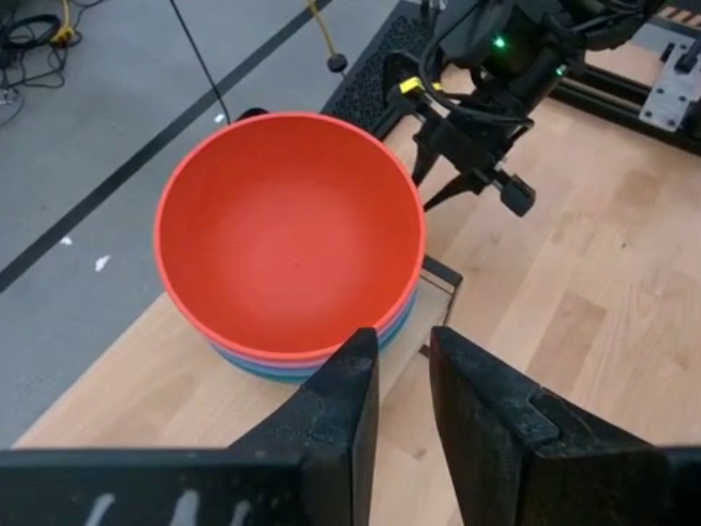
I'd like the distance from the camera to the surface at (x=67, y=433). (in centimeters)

33.5 cm

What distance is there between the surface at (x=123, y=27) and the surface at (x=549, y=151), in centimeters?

231.5 cm

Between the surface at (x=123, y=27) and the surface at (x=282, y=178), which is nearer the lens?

the surface at (x=282, y=178)

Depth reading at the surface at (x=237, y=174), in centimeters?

29.7 cm

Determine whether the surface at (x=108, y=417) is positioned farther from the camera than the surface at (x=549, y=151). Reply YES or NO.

NO

